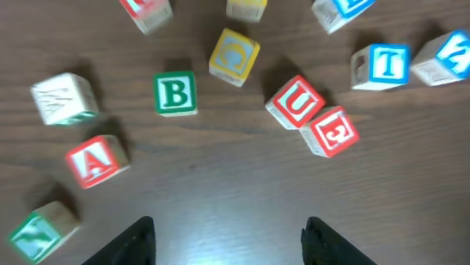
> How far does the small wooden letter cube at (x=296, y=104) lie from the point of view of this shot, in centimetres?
Maybe 20.8 centimetres.
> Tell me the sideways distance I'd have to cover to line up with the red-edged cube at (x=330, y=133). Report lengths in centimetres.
Something like 7.9 centimetres to the right.
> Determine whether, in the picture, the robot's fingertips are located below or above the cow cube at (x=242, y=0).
The robot's fingertips appear below the cow cube at (x=242, y=0) in the picture.
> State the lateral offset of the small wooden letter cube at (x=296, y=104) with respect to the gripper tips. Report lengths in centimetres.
Roughly 5.2 centimetres to the right for the small wooden letter cube at (x=296, y=104).
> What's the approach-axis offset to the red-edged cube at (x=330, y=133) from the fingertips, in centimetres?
Roughly 11.8 centimetres.
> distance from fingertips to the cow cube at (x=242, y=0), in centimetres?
My estimate: 17.4 centimetres.
